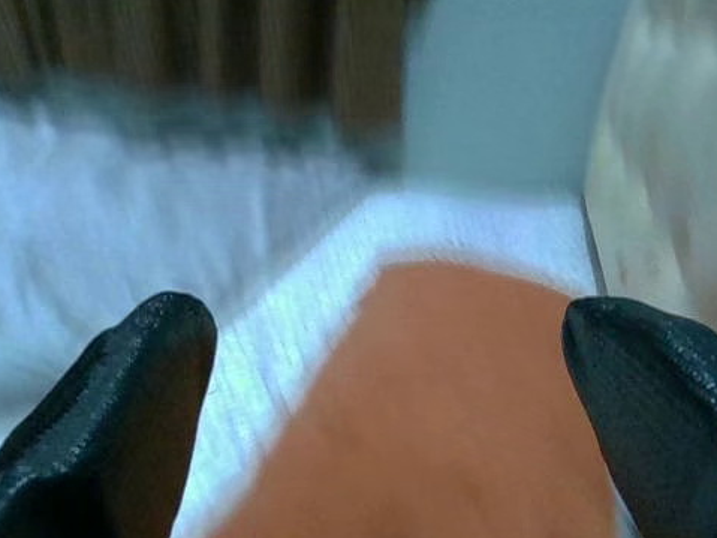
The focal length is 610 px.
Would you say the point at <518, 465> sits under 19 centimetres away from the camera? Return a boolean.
false
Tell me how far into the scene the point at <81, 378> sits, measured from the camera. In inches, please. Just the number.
2.8
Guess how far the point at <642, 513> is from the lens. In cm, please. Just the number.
8.1
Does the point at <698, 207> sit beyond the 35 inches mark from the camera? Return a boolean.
false
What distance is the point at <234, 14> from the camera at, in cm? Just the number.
105.8
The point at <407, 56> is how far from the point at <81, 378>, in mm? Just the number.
1086
